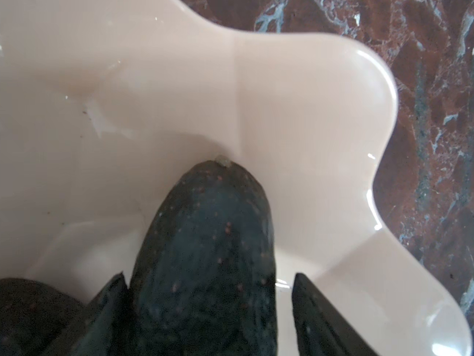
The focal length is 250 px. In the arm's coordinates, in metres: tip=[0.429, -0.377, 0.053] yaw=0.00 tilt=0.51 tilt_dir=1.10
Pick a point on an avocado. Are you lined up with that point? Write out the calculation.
Avocado: at (202, 309)
Going straight down, the gripper lands at: (207, 290)
Error right in the picture ~ -0.007 m
Error up in the picture ~ 0.009 m, after correcting for the viewing angle (in raw pixels, the point is below the landing spot)
Picture right, in the arm's axes = (cos(yaw), sin(yaw)) = (cos(0.00), sin(0.00)) = (1.000, 0.000)
Picture up, in the arm's axes = (-sin(yaw), cos(yaw)) = (0.000, 1.000)
Move = error right * picture right + error up * picture up = -0.007 * (1.000, 0.000) + 0.009 * (0.000, 1.000) = (-0.007, 0.009) m
Goal = tip + move = (0.429, -0.377) + (-0.007, 0.009) = (0.422, -0.368) m
Distance to move = sqrt((-0.007)**2 + 0.009**2) = 0.011 m
Lined up (within 0.02 m)? 0.011 < 0.02, so yes
